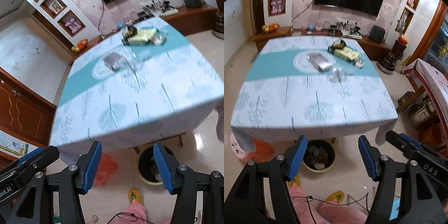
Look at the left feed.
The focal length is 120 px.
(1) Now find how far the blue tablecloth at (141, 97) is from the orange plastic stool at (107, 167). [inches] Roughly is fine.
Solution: 33 in
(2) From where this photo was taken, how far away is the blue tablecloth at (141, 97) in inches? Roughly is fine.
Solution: 12 in
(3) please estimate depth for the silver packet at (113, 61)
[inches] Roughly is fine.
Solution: 19 in
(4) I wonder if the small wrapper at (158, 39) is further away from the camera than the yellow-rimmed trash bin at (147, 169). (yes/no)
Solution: no
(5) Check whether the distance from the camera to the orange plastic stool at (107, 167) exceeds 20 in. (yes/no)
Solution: yes
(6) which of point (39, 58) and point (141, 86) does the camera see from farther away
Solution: point (39, 58)
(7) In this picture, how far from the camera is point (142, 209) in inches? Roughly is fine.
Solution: 25 in
